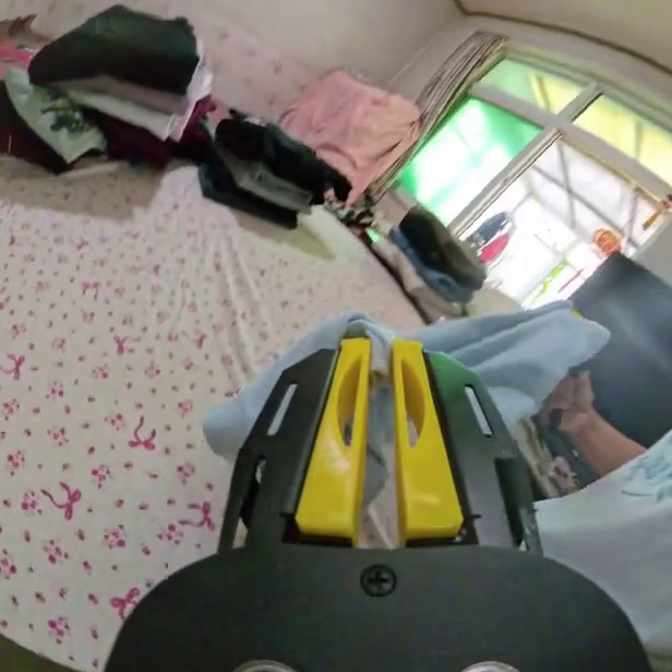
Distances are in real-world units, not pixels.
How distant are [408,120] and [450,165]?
0.707 meters

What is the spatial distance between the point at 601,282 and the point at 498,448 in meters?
1.461

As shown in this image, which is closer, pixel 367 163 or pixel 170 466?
pixel 170 466

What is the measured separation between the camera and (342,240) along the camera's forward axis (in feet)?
3.411

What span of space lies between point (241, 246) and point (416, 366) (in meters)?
0.578

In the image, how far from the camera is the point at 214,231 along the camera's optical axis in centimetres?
57.7

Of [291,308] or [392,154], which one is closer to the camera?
[291,308]

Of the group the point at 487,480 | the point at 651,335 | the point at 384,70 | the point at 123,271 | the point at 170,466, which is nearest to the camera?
the point at 487,480

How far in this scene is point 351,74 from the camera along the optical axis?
82.09 inches

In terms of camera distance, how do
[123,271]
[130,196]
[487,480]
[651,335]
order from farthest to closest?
[651,335]
[130,196]
[123,271]
[487,480]

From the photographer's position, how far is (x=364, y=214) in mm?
1681

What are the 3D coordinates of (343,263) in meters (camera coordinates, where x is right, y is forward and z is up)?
(0.018, 0.893, 0.214)

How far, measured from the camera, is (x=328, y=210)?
4.821 ft

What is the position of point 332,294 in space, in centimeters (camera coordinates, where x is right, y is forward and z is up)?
(-1.0, 70.4, 9.7)

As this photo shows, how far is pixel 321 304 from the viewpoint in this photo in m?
0.640

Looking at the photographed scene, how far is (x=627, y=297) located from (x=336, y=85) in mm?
2481

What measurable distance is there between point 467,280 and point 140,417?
1133 millimetres

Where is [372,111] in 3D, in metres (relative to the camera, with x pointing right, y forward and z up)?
(0.202, 1.795, 1.549)

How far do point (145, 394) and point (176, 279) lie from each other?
20.2cm

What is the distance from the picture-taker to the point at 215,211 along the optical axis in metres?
0.638

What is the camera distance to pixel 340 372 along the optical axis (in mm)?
103

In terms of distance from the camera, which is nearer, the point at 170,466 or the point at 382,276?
the point at 170,466

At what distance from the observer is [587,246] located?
8.771ft
